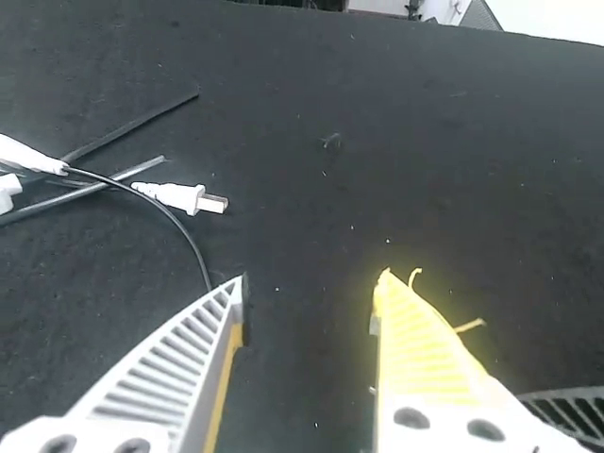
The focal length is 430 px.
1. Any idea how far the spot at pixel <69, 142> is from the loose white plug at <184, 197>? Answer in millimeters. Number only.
92
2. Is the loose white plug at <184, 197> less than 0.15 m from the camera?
no
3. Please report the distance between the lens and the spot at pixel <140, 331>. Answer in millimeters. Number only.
208
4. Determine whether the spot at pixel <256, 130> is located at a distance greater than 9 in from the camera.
yes
